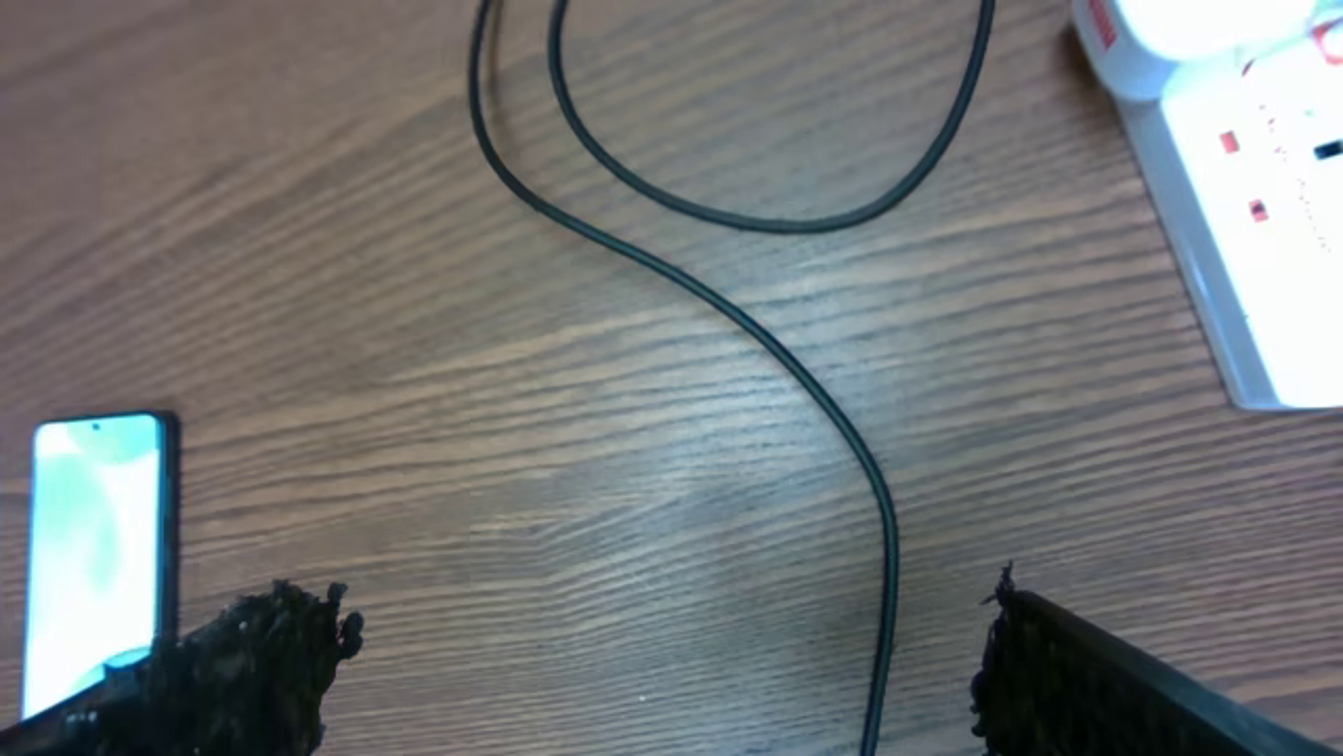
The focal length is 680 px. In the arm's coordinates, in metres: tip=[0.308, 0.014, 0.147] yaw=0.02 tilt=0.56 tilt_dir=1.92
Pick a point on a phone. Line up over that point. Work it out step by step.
Phone: pixel (105, 458)
Going straight down, the gripper lands at: (752, 515)
Offset right in the picture ~ -0.289 m
Offset up in the picture ~ 0.017 m
Picture right, in the arm's axes = (cos(yaw), sin(yaw)) = (cos(0.02), sin(0.02)) = (1.000, 0.020)
Picture up, in the arm's axes = (-sin(yaw), cos(yaw)) = (-0.020, 1.000)
Move = offset right * picture right + offset up * picture up = -0.289 * (1.000, 0.020) + 0.017 * (-0.020, 1.000) = (-0.289, 0.011) m
Goal = tip + move = (0.308, 0.014) + (-0.289, 0.011) = (0.019, 0.025) m
Length of the move = sqrt((-0.289)**2 + 0.011**2) = 0.289 m
Lined up before the move (within 0.02 m)? 0.289 >= 0.02, so no
